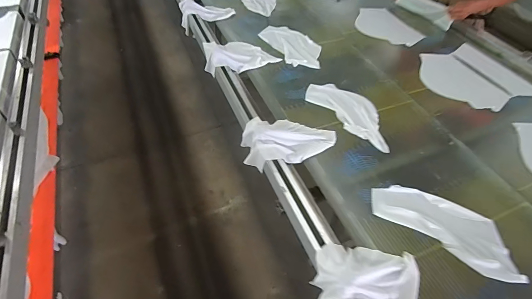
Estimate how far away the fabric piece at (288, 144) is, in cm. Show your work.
Edge pixels: (241, 137), (334, 145)
Physical size ≈ 30.9 cm
Apparent size = √((334 − 241)² + (145 − 137)²) = 93 px
Focal length ≈ 300 px
Depth = focal length × physical size / apparent size = 300 × 30.9 / 93 = 99.7 cm
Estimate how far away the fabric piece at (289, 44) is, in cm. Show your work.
Edge pixels: (258, 34), (319, 63)
Physical size ≈ 31.6 cm
Apparent size = √((319 − 258)² + (63 − 34)²) = 68 px
Depth = focal length × physical size / apparent size = 300 × 31.6 / 68 = 139.4 cm
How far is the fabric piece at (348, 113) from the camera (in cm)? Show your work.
Edge pixels: (305, 93), (389, 150)
Physical size ≈ 37.3 cm
Apparent size = √((389 − 305)² + (150 − 93)²) = 102 px
Depth = focal length × physical size / apparent size = 300 × 37.3 / 102 = 109.7 cm
